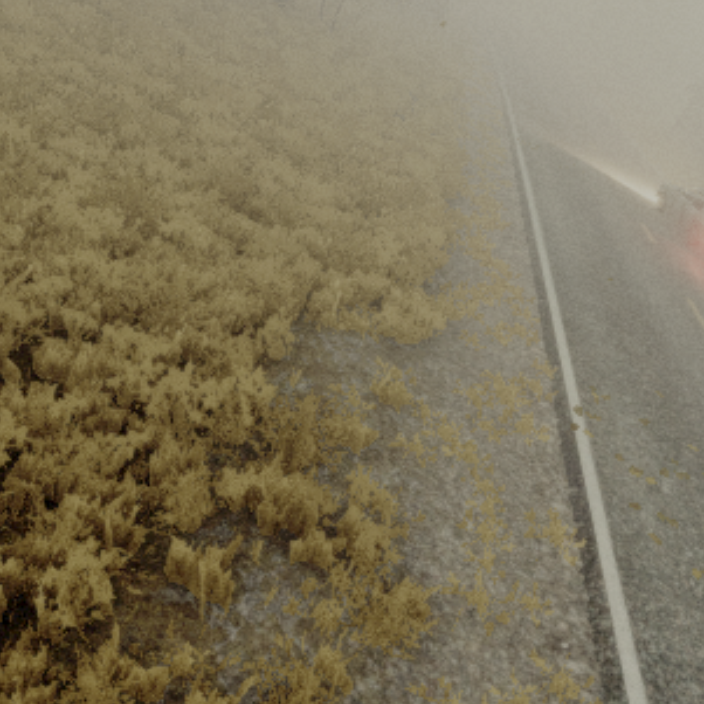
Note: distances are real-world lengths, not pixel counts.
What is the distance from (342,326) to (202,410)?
9.31 feet

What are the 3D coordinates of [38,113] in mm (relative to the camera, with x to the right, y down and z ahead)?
(-3973, -3132, 9998)

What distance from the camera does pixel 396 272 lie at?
34.8 ft

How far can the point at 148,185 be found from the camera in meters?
9.49

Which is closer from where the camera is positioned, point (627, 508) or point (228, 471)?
point (228, 471)

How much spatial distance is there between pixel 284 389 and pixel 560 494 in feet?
10.6

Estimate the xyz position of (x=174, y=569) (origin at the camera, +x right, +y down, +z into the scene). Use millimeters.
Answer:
(-1221, 1515, 5787)

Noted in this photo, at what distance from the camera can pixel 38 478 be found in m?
5.96

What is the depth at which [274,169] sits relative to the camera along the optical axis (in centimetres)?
1211

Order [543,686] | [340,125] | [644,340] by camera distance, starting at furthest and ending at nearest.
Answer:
[340,125] > [644,340] > [543,686]

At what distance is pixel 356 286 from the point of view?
32.7ft

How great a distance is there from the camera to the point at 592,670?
6.38m

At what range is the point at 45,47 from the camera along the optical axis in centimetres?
1283

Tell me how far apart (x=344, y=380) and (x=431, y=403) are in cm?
108

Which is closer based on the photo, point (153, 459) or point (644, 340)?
point (153, 459)

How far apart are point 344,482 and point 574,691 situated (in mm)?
2604

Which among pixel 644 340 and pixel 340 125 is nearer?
pixel 644 340

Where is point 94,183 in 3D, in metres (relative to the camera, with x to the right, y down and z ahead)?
(-3.18, -2.18, 9.78)

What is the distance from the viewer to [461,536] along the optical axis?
719 centimetres

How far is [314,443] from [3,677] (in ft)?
9.94

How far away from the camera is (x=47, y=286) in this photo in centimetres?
756

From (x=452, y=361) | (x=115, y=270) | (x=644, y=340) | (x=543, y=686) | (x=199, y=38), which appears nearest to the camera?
(x=543, y=686)
